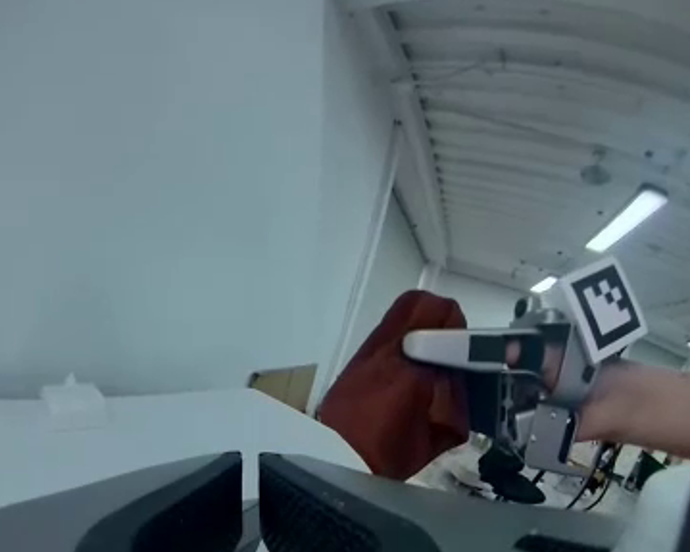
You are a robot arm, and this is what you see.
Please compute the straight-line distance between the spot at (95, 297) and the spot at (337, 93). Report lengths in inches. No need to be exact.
About 49 inches.
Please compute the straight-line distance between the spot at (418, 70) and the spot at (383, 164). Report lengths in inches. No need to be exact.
About 26 inches.
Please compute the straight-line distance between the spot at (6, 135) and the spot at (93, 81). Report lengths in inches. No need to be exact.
About 8 inches.
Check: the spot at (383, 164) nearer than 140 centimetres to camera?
No.
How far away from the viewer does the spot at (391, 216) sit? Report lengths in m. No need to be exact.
About 2.91 metres.
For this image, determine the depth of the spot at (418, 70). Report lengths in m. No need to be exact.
About 1.80 metres.
